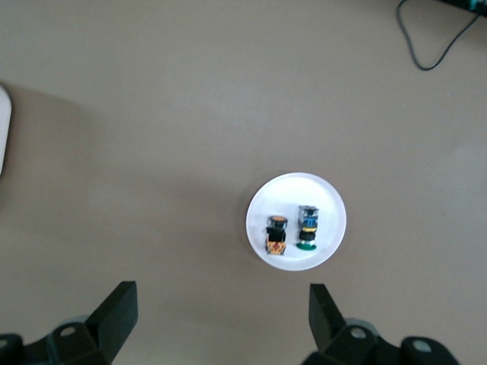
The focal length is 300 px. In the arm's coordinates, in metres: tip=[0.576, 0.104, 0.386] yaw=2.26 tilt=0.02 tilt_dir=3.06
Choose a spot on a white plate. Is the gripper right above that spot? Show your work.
White plate: pixel (288, 192)
Spot straight below the gripper: (234, 194)
Error right in the picture ≈ 0.099 m
Error up in the picture ≈ 0.004 m
Picture right, in the arm's axes = (cos(yaw), sin(yaw)) = (cos(2.26), sin(2.26)) = (-0.636, 0.772)
Picture up, in the arm's axes = (-sin(yaw), cos(yaw)) = (-0.772, -0.636)
Move = error right * picture right + error up * picture up = 0.099 * (-0.636, 0.772) + 0.004 * (-0.772, -0.636) = (-0.066, 0.074) m
Target = tip + move = (0.576, 0.104) + (-0.066, 0.074) = (0.510, 0.178) m
Distance to move = sqrt((-0.066)^2 + 0.074^2) = 0.099 m
Lined up (within 0.02 m)? 0.099 >= 0.02, so no
